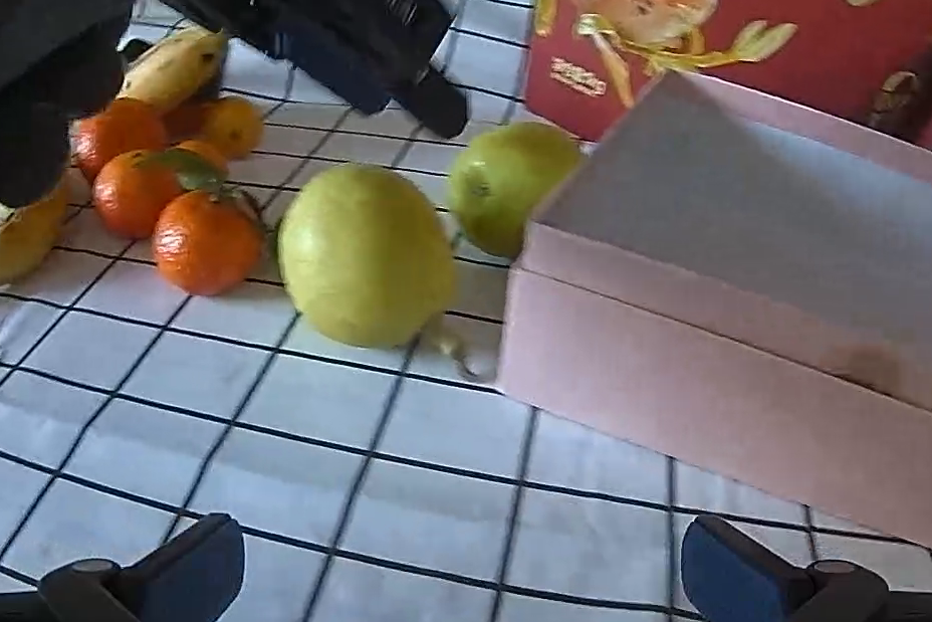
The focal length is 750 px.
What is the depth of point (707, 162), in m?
0.357
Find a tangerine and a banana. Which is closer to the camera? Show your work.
Tangerine: pixel (206, 237), depth ≈ 27.5 cm
Banana: pixel (189, 55), depth ≈ 33.8 cm
Compare the depths: 27.5 < 33.8
Closer: tangerine
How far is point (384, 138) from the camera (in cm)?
41.9
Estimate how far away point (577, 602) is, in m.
0.195
